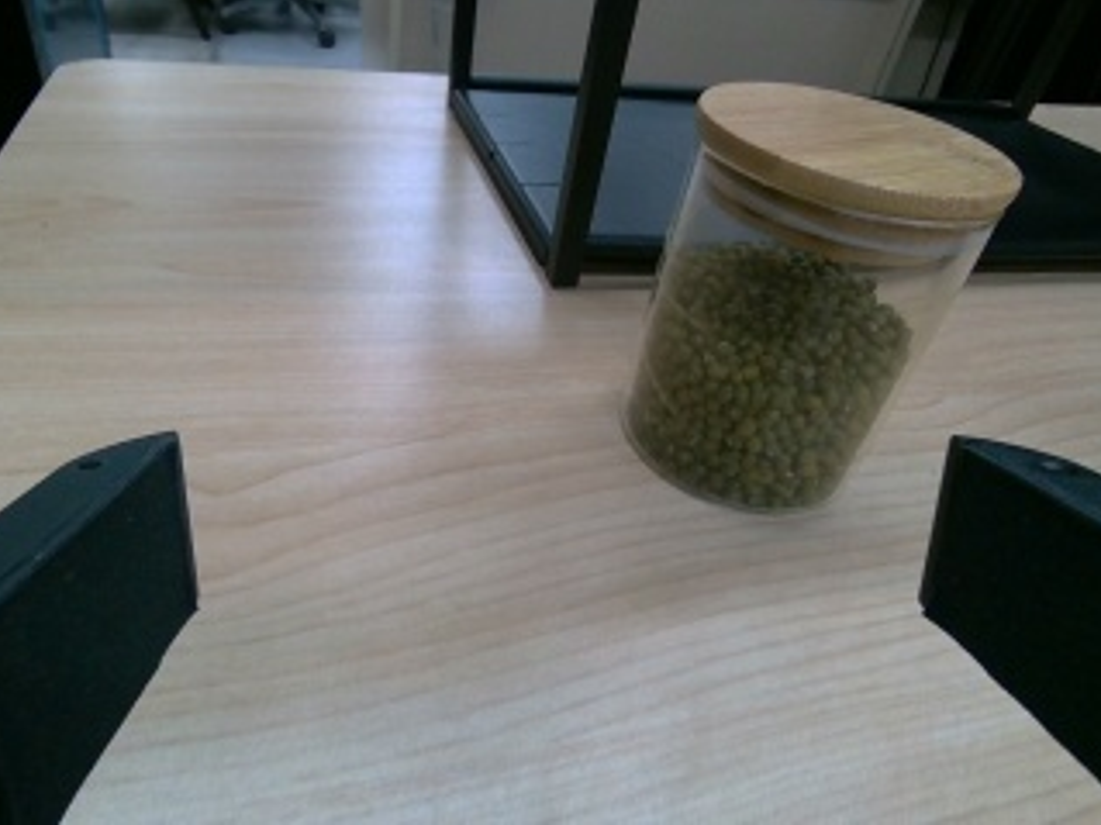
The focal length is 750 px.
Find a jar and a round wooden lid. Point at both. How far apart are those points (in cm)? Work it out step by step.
Jar: at (850, 195), depth ≈ 13.8 cm
Round wooden lid: at (833, 146), depth ≈ 15.1 cm
Gap across the image ≈ 1.4 cm
Depth gap = 15.1 - 13.8 = 1.3 cm
Total distance = √(gap across the image² + depth gap²) = √(1.4² + 1.3²) = 1.9 cm
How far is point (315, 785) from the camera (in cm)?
12.5
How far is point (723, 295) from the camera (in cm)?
16.4
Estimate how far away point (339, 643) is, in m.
0.147
